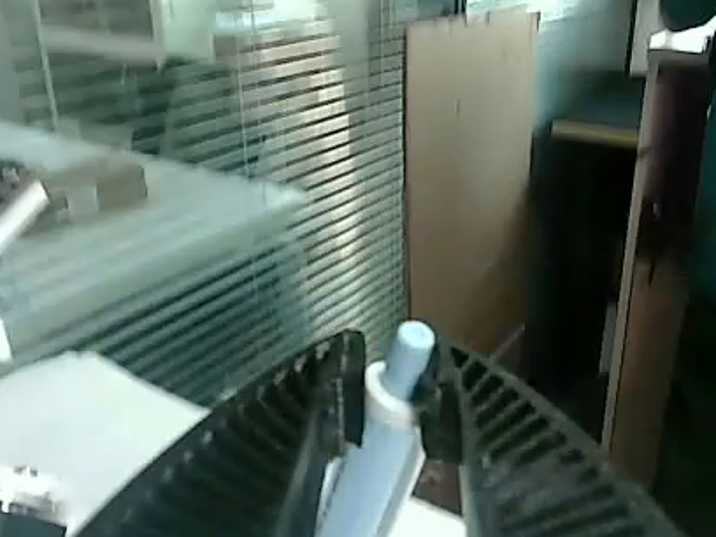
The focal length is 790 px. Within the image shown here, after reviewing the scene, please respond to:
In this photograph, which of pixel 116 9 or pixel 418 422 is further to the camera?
pixel 116 9

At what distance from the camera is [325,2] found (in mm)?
1058

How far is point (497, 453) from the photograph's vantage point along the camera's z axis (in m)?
0.102

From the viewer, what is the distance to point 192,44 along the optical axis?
0.921 meters

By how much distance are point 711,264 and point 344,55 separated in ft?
1.862

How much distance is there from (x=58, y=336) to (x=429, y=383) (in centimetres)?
84.0

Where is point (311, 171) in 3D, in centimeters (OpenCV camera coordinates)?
(-6.5, -13.8, 112.0)

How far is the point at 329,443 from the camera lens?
0.387ft

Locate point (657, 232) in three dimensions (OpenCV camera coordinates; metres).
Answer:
(0.475, -0.057, 1.222)

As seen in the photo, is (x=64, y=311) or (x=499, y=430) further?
(x=64, y=311)

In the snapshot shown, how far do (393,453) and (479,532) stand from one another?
47mm

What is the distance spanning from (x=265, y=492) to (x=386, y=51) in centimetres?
113.9

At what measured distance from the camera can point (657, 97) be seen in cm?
113.1

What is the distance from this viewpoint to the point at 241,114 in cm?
100.3

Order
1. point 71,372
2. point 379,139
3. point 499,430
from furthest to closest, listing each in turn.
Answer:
point 379,139, point 71,372, point 499,430

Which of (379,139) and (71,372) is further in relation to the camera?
(379,139)

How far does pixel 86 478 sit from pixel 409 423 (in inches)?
22.01

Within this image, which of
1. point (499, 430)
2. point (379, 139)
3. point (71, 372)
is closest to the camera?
point (499, 430)

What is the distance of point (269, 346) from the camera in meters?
1.147

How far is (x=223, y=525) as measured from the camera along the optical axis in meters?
0.092

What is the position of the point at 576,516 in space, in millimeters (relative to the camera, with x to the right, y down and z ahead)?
(25, 28, 90)

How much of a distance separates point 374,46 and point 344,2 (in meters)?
0.090

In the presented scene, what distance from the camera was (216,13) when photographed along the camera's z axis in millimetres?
934
